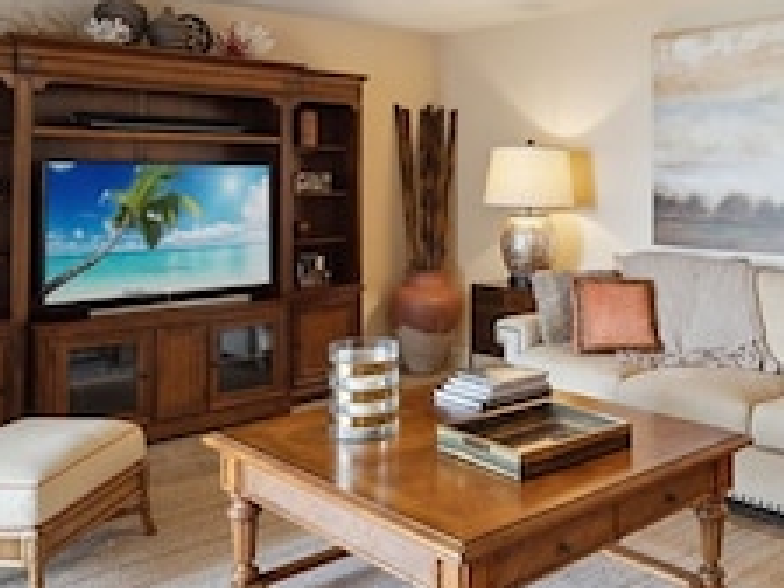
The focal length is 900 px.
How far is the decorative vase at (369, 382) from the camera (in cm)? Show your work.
Edge pixels: (365, 338), (365, 440)
True span ≈ 29.4 cm
Span in the image = 440 - 338 = 102 px
Depth = focal length · true span / span in the image = 900 · 29.4 / 102 = 259.4 cm
